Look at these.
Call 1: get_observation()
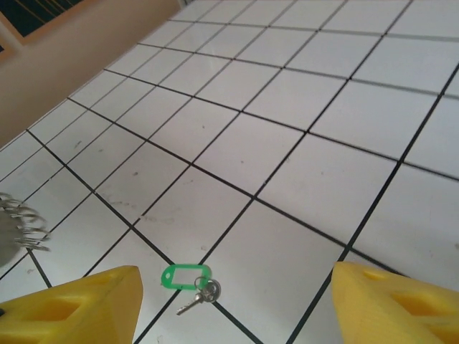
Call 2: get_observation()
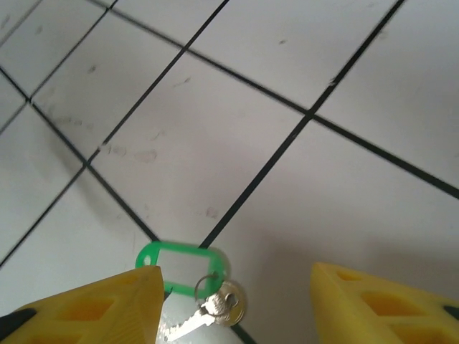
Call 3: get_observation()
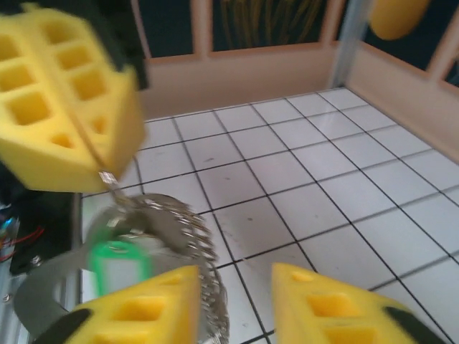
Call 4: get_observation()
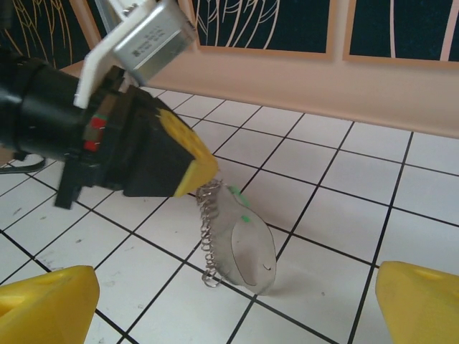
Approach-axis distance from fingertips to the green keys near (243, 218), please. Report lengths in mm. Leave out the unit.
134
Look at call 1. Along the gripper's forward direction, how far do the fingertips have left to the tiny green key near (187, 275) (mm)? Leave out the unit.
122
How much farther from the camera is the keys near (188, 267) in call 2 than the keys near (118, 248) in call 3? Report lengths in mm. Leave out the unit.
32
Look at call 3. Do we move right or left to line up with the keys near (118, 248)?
left
